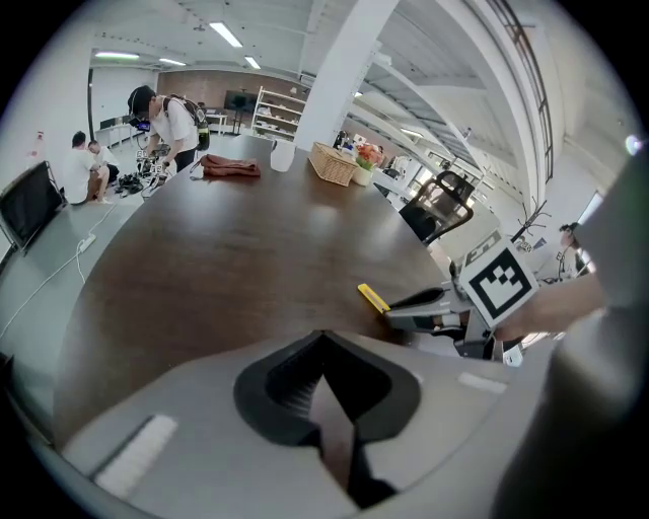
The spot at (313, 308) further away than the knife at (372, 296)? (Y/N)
N.
